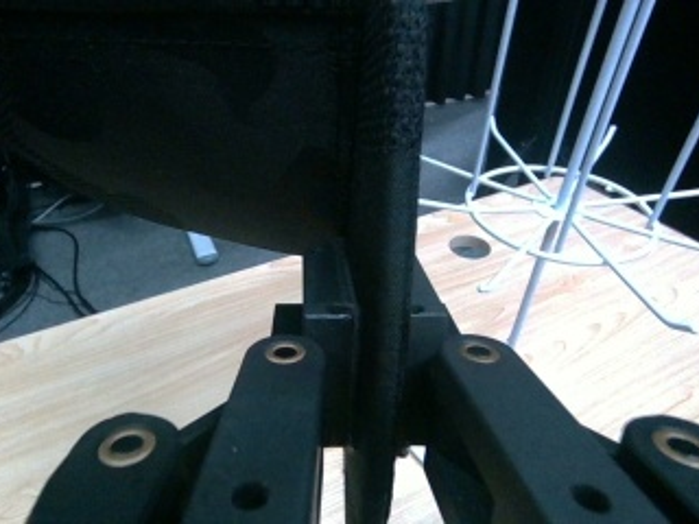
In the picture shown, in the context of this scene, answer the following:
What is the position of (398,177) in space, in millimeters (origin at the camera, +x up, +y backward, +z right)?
(12, -71, 7)

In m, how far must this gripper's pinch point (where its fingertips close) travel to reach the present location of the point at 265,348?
0.041

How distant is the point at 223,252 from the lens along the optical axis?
1.528m

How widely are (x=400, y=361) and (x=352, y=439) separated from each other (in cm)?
2.1

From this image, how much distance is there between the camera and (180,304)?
494 millimetres

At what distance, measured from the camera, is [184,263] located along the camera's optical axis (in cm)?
147.2

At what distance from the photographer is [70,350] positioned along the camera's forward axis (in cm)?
43.8

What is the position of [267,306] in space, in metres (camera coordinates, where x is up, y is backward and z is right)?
(-0.047, -0.493, -0.087)

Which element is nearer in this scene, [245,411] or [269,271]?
[245,411]

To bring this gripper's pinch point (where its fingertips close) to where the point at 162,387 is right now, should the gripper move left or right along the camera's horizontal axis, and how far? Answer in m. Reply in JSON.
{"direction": "left", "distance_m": 0.168}

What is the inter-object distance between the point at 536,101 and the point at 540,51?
0.140 m

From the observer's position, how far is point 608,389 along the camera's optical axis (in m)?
0.427

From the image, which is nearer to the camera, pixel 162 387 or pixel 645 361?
pixel 162 387

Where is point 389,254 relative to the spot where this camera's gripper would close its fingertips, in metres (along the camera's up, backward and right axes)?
(0.008, 0.039, 0.005)

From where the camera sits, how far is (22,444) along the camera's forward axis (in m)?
0.359

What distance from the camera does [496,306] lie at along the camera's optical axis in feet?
1.655

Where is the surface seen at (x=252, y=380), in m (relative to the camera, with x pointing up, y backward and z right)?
(-0.017, -0.067, -0.014)

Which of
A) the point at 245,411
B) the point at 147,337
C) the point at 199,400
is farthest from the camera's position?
the point at 147,337

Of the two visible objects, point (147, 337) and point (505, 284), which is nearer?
point (147, 337)

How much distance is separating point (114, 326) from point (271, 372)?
0.459 metres

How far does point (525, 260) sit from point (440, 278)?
11.0 centimetres

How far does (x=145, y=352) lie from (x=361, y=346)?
1.362 feet

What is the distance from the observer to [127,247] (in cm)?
153.3

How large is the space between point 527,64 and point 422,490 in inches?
56.03

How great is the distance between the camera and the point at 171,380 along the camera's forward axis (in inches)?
16.34

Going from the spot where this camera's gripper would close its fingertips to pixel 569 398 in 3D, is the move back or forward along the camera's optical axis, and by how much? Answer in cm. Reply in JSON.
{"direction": "forward", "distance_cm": 30.5}

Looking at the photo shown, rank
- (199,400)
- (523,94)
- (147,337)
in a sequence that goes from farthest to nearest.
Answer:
(523,94) > (147,337) > (199,400)
